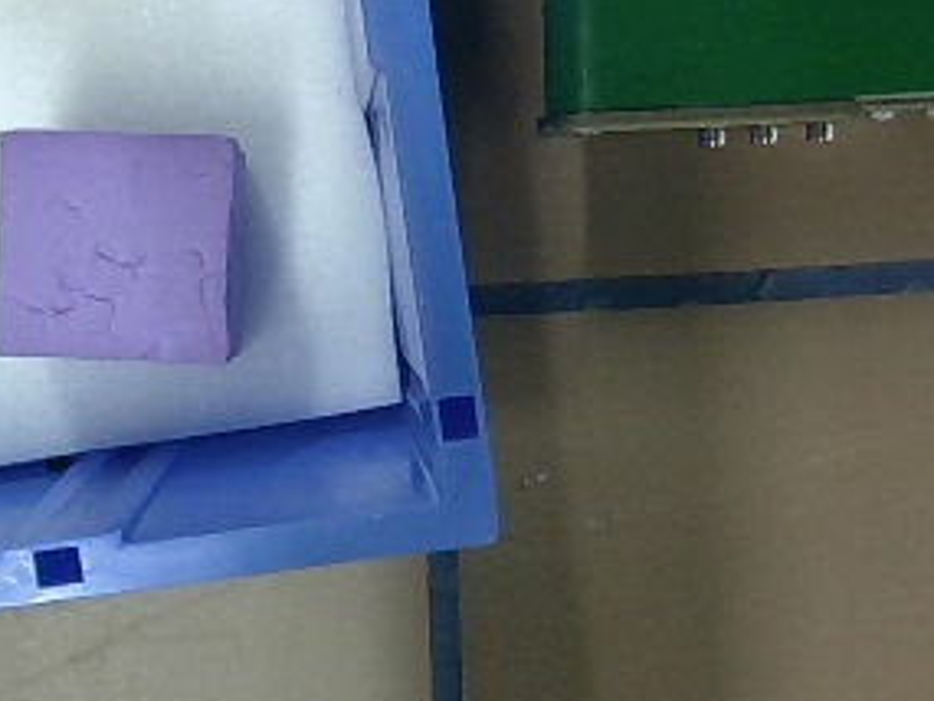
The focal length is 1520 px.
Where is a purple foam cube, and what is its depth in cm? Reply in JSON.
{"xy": [113, 270], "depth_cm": 39.0}
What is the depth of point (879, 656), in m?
0.483
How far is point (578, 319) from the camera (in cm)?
47.2
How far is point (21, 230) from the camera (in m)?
0.390
